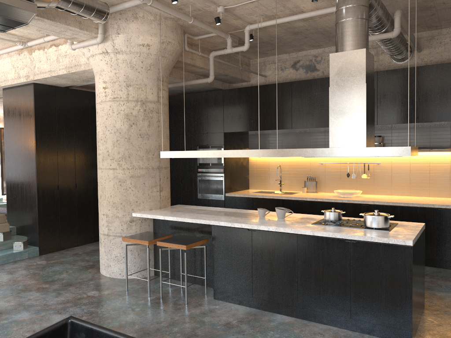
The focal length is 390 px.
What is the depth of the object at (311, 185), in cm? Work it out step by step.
Endpoints: (310, 175), (310, 192)
Actual size ~ 33.1 cm
Size in pixels = 192 - 175 = 17 px
Distance = focal length * actual size / size in pixels = 390 * 33.1 / 17 = 759.4 cm
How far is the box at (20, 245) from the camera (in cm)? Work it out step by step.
Endpoints: (13, 245), (27, 245)
Actual size ~ 25.2 cm
Size in pixels = 27 - 13 = 14 px
Distance = focal length * actual size / size in pixels = 390 * 25.2 / 14 = 702.0 cm
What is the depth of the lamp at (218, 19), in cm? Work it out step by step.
Endpoints: (221, 6), (217, 25)
Actual size ~ 27.7 cm
Size in pixels = sqrt((221 - 217)**2 + (25 - 6)**2) = 19 px
Distance = focal length * actual size / size in pixels = 390 * 27.7 / 19 = 568.6 cm
